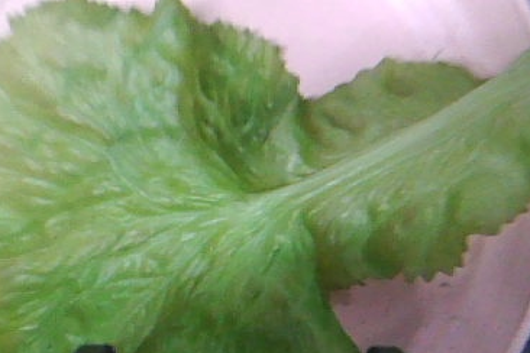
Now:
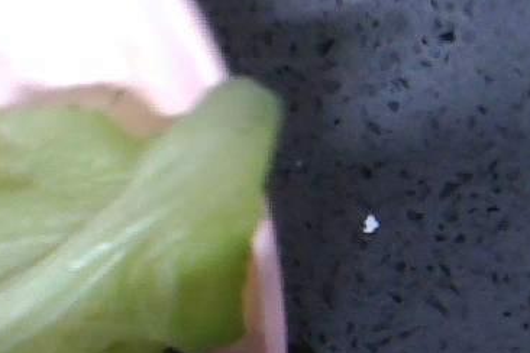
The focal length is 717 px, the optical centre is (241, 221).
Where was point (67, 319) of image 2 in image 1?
[431, 144]
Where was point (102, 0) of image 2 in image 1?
out of view
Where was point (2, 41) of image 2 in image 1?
[371, 14]
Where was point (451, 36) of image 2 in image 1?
out of view
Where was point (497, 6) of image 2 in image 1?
out of view
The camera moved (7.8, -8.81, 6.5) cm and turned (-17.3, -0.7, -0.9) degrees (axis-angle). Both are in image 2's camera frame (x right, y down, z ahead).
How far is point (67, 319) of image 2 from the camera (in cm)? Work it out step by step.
Same point in image 1: (431, 144)
Lens distortion: small
Without the rotation = (431, 144) rotated by (17.3, 0.7, 0.9) degrees = (460, -87)
Disparity in y = -87 - 319 = -406 px
Pixels from centre = -87 - 221 = -308 px
Depth = (focal length * move down - pixels from centre * move ahead) / disparity = (717 * (-8.81) - (-308) * 6.5) / (-406) = (-6316.77 - (-2002)) / (-406) = -4314.77 / (-406) = 10.6 cm
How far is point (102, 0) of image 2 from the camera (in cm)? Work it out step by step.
Same point in image 1: out of view, so can't triangulate
Depth ≈ 10.6 cm
